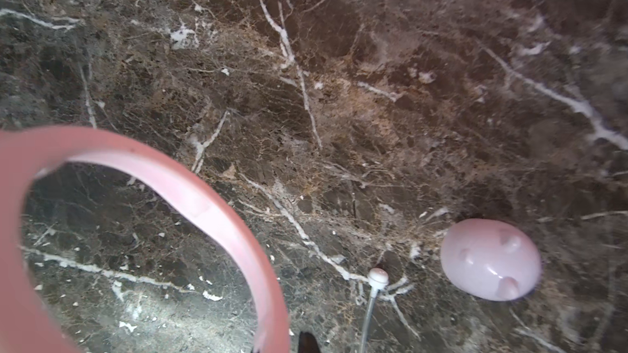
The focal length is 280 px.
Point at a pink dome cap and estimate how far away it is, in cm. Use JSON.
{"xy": [490, 258], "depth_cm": 22.4}
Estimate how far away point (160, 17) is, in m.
0.306
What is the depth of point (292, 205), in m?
0.283
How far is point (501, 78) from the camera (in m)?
0.278
